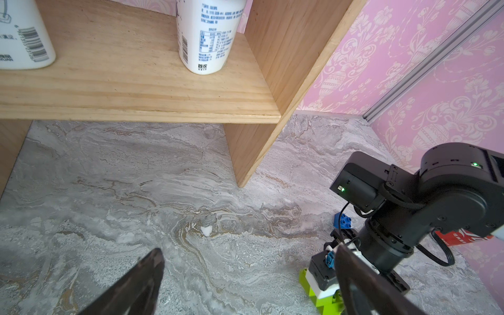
Lateral shift needed to align the end effector with the blue brick at (345, 220)? -> It's 0.231 meters to the right.
How far ahead of the fingertips is the blue brick at (345, 220), measured along the gripper's pointing direction? -> 0.252 meters from the fingertips.
